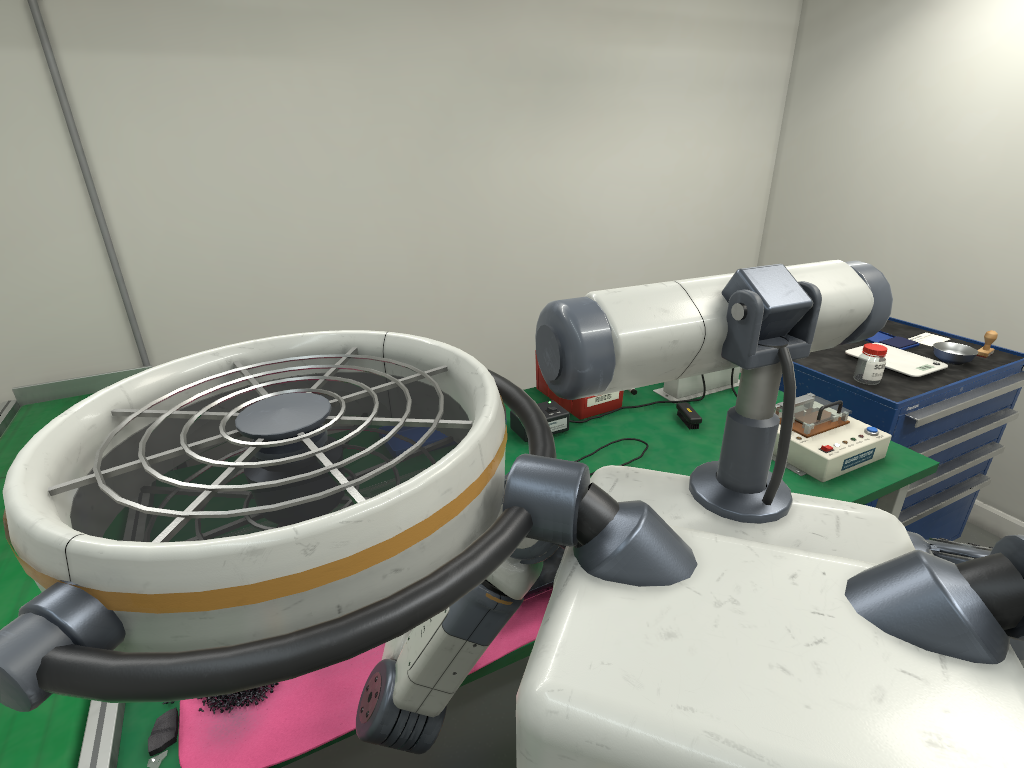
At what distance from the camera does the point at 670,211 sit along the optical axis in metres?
2.54

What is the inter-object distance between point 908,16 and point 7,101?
295.1 centimetres

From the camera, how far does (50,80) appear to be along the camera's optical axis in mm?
1460

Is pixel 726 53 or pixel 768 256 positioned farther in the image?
pixel 768 256

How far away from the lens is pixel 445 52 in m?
1.86

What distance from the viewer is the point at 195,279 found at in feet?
5.84

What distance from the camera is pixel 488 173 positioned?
6.844 ft

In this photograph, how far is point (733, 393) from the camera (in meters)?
1.62

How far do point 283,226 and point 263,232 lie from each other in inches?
2.59

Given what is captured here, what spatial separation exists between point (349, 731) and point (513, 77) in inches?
79.56

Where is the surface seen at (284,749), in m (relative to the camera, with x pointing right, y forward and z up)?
(-0.288, 0.702, -0.462)

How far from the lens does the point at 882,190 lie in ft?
7.54

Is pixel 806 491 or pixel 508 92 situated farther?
pixel 508 92

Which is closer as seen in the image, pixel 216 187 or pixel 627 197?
pixel 216 187

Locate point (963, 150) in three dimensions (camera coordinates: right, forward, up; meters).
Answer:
(1.646, 2.025, 0.851)

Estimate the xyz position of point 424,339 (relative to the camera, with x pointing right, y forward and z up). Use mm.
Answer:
(-72, 458, 37)

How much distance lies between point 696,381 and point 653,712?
1.45m

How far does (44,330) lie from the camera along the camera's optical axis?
1653 mm

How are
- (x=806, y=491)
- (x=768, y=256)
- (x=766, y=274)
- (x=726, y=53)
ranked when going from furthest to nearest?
(x=768, y=256) → (x=726, y=53) → (x=806, y=491) → (x=766, y=274)

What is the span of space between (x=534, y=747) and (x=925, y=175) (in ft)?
8.75

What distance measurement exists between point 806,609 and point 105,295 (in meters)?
2.01

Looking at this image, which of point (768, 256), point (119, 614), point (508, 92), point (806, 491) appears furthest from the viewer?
point (768, 256)

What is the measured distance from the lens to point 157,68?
1.55m
